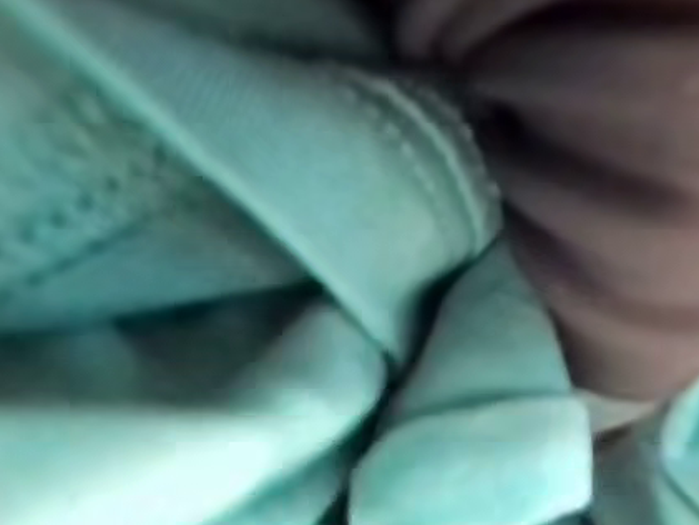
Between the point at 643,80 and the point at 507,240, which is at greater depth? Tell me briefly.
The point at 507,240 is more distant.
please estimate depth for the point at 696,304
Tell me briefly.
Its depth is about 59 mm.
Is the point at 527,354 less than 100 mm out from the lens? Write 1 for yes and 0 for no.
1
